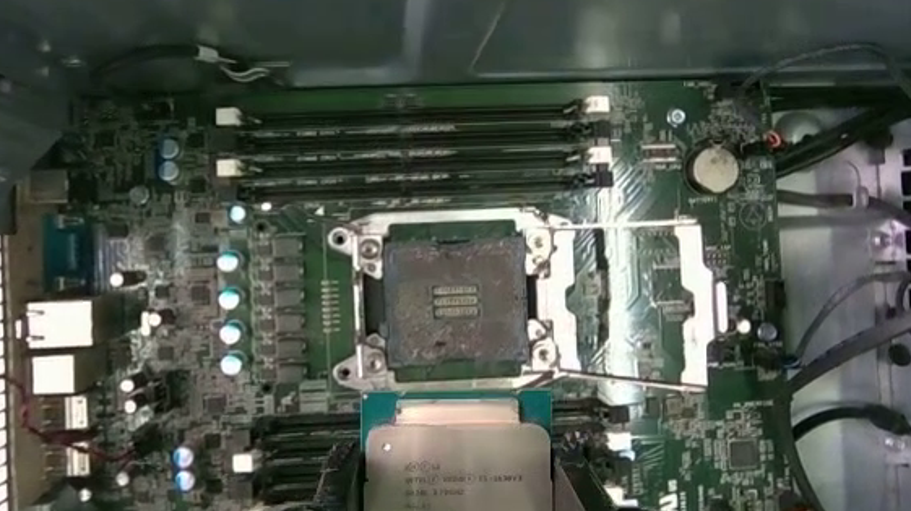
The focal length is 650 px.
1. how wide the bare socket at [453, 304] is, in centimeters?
6cm
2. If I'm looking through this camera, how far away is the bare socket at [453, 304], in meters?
0.27m
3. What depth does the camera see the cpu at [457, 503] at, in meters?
0.15m
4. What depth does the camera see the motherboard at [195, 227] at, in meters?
0.27m
